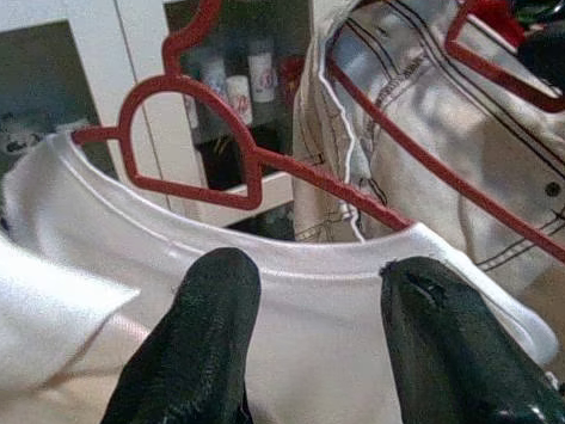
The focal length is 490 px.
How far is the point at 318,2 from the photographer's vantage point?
74.1 centimetres

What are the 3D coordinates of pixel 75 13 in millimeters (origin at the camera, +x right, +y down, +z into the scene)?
(-248, -238, 590)

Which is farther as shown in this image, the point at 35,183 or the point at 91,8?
the point at 91,8

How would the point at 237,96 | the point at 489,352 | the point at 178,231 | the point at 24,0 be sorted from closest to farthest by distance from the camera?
the point at 489,352 → the point at 178,231 → the point at 24,0 → the point at 237,96

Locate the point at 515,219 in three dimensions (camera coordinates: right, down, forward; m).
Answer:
(0.130, 0.004, 0.272)

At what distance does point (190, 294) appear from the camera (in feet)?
0.251

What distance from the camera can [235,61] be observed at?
31.72 inches

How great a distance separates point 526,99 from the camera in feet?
0.872

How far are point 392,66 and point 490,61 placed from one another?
56 mm

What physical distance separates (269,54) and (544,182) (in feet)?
2.015

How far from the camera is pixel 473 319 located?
7.0 cm

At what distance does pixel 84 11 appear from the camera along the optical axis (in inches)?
23.32

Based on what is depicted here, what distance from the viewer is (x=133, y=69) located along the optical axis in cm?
64.9

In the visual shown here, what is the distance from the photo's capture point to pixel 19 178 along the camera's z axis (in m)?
0.235

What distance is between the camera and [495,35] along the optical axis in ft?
0.944

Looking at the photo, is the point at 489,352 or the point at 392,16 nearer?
the point at 489,352

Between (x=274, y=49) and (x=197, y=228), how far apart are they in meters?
0.656

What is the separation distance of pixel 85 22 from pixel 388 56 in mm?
443

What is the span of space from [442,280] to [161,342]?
47 millimetres

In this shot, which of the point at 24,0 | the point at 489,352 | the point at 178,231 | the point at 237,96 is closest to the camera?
the point at 489,352

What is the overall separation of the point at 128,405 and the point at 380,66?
11.20 inches

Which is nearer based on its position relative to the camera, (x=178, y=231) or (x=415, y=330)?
(x=415, y=330)

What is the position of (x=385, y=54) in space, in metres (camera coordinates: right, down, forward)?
(0.064, -0.098, 0.307)
